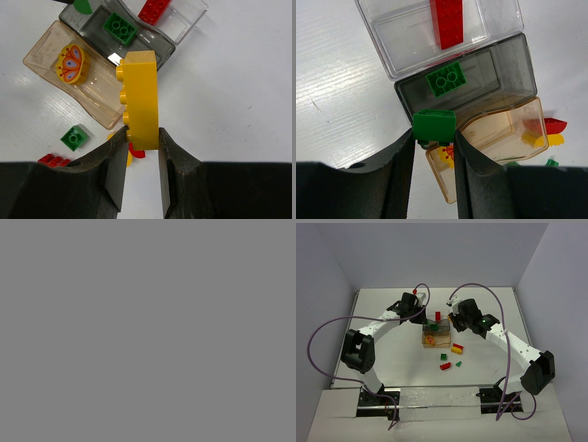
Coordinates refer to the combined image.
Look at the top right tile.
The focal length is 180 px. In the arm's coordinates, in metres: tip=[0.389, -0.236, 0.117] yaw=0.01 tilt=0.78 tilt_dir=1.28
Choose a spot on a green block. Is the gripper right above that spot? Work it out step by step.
Green block: pixel (434, 127)
Going straight down, the gripper lands at: (434, 131)
Error right in the picture ≈ -0.004 m
Error up in the picture ≈ 0.008 m
Picture right, in the arm's axes = (cos(yaw), sin(yaw)) = (cos(0.01), sin(0.01)) = (1.000, 0.010)
Picture up, in the arm's axes = (-sin(yaw), cos(yaw)) = (-0.010, 1.000)
Move = error right * picture right + error up * picture up = -0.004 * (1.000, 0.010) + 0.008 * (-0.010, 1.000) = (-0.004, 0.008) m
Target = tip + move = (0.389, -0.236) + (-0.004, 0.008) = (0.385, -0.228) m
Distance to move = sqrt((-0.004)^2 + 0.008^2) = 0.009 m
Lined up (within 0.02 m)? 0.009 < 0.02, so yes
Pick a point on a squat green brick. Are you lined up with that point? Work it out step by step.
Squat green brick: pixel (447, 80)
Going straight down, the gripper lands at: (434, 131)
Error right in the picture ≈ 0.036 m
Error up in the picture ≈ 0.044 m
Picture right, in the arm's axes = (cos(yaw), sin(yaw)) = (cos(0.01), sin(0.01)) = (1.000, 0.010)
Picture up, in the arm's axes = (-sin(yaw), cos(yaw)) = (-0.010, 1.000)
Move = error right * picture right + error up * picture up = 0.036 * (1.000, 0.010) + 0.044 * (-0.010, 1.000) = (0.036, 0.044) m
Target = tip + move = (0.389, -0.236) + (0.036, 0.044) = (0.425, -0.192) m
Distance to move = sqrt(0.036^2 + 0.044^2) = 0.057 m
Lined up (within 0.02 m)? 0.057 >= 0.02, so no
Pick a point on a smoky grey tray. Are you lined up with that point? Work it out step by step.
Smoky grey tray: pixel (501, 68)
Going straight down, the gripper lands at: (434, 131)
Error right in the picture ≈ 0.126 m
Error up in the picture ≈ 0.064 m
Picture right, in the arm's axes = (cos(yaw), sin(yaw)) = (cos(0.01), sin(0.01)) = (1.000, 0.010)
Picture up, in the arm's axes = (-sin(yaw), cos(yaw)) = (-0.010, 1.000)
Move = error right * picture right + error up * picture up = 0.126 * (1.000, 0.010) + 0.064 * (-0.010, 1.000) = (0.125, 0.065) m
Target = tip + move = (0.389, -0.236) + (0.125, 0.065) = (0.514, -0.171) m
Distance to move = sqrt(0.125^2 + 0.065^2) = 0.141 m
Lined up (within 0.02 m)? 0.141 >= 0.02, so no
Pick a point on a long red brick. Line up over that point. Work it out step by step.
Long red brick: pixel (446, 23)
Going straight down, the gripper lands at: (434, 131)
Error right in the picture ≈ 0.029 m
Error up in the picture ≈ 0.109 m
Picture right, in the arm's axes = (cos(yaw), sin(yaw)) = (cos(0.01), sin(0.01)) = (1.000, 0.010)
Picture up, in the arm's axes = (-sin(yaw), cos(yaw)) = (-0.010, 1.000)
Move = error right * picture right + error up * picture up = 0.029 * (1.000, 0.010) + 0.109 * (-0.010, 1.000) = (0.028, 0.109) m
Target = tip + move = (0.389, -0.236) + (0.028, 0.109) = (0.417, -0.127) m
Distance to move = sqrt(0.028^2 + 0.109^2) = 0.113 m
Lined up to begin with (within 0.02 m)? 0.113 >= 0.02, so no
